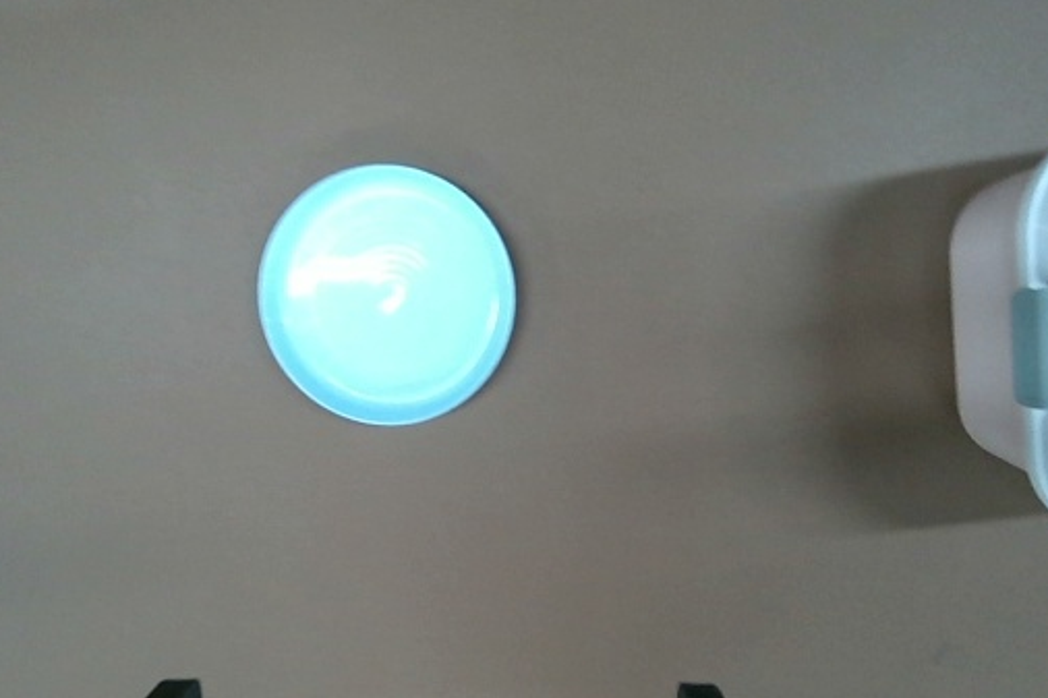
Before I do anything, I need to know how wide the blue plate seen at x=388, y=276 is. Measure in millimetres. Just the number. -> 186
